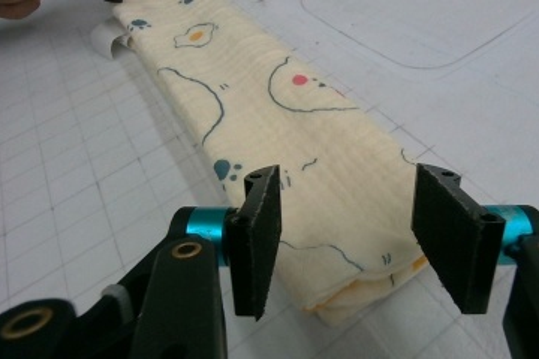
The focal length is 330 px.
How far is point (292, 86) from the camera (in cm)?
15.9
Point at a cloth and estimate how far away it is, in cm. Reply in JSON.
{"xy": [267, 115], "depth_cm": 15.5}
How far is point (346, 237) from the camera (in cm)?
10.9
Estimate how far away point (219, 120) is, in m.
0.15
